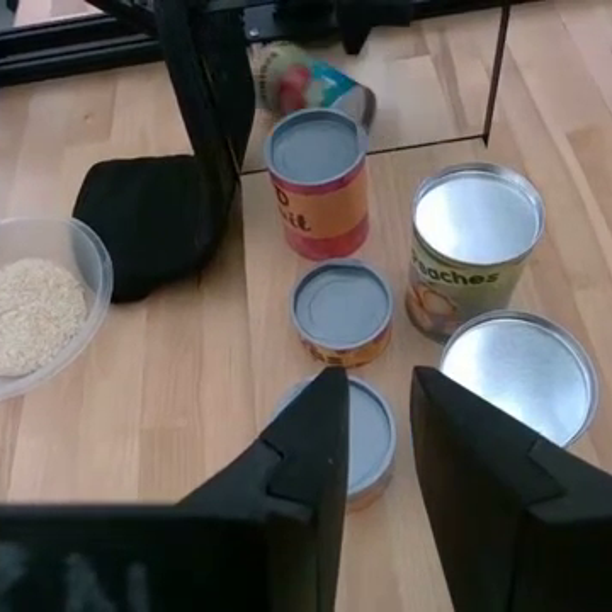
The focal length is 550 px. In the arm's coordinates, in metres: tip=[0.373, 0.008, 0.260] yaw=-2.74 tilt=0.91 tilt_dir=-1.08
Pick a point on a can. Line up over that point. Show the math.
Can: at (476, 221)
Spot straight below the gripper: (389, 550)
Offset right in the picture: about 0.055 m
Offset up in the picture: about 0.147 m
Picture right, in the arm's axes = (cos(yaw), sin(yaw)) = (cos(-2.74), sin(-2.74)) = (-0.920, -0.391)
Picture up, in the arm's axes = (-sin(yaw), cos(yaw)) = (0.391, -0.920)
Move = offset right * picture right + offset up * picture up = 0.055 * (-0.920, -0.391) + 0.147 * (0.391, -0.920) = (0.007, -0.157) m
Target = tip + move = (0.373, 0.008) + (0.007, -0.157) = (0.380, -0.149) m
Distance to move = sqrt(0.007^2 + (-0.157)^2) = 0.157 m
Lined up before the move (within 0.02 m)? 0.157 >= 0.02, so no
